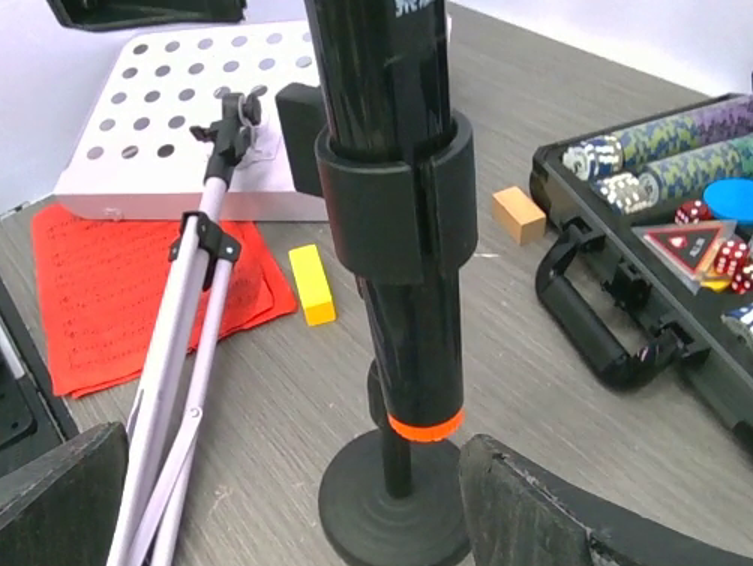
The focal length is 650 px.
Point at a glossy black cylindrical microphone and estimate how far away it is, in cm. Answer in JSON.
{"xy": [395, 143], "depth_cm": 18.1}
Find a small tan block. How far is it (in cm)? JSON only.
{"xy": [518, 213], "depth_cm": 56.7}
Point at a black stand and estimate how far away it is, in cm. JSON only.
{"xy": [390, 503], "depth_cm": 42.3}
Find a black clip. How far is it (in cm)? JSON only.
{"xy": [222, 248], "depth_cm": 54.4}
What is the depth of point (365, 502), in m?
0.43
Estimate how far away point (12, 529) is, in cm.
9.0
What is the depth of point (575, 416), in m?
0.46
